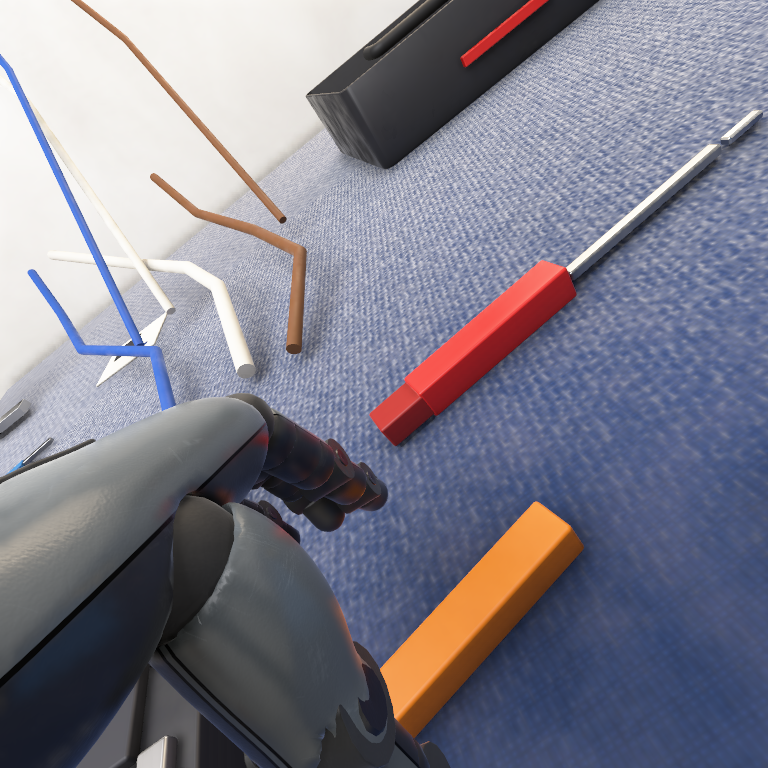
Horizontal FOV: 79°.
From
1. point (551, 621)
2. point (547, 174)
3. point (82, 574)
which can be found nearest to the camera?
point (82, 574)

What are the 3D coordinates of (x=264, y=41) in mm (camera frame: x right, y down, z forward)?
(-321, -919, 1247)

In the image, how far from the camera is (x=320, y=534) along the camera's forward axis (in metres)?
0.311

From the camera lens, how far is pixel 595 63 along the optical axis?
571mm

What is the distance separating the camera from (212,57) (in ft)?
4.040

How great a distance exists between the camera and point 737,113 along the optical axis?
356 mm

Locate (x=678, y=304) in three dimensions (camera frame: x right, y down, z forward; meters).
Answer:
(0.172, -0.046, 0.272)

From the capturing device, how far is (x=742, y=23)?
439 mm

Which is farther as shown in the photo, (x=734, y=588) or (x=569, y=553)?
(x=569, y=553)

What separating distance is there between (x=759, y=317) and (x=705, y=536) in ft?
0.408

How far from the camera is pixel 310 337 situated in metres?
0.513

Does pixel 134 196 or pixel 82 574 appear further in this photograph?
pixel 134 196

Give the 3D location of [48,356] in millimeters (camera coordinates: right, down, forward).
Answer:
(-1045, -86, 1449)

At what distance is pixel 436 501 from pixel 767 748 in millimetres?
164

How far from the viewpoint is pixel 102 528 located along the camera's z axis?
0.064 m

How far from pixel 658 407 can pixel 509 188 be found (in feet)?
1.069

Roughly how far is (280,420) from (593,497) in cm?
16.4

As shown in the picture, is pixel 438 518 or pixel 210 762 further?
pixel 438 518

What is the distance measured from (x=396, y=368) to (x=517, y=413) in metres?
0.127

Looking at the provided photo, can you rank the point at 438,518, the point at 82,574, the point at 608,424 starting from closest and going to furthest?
the point at 82,574
the point at 608,424
the point at 438,518

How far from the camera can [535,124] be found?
551 mm

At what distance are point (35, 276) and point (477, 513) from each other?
107.8 centimetres

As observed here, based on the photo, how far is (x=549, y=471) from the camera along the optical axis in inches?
9.76
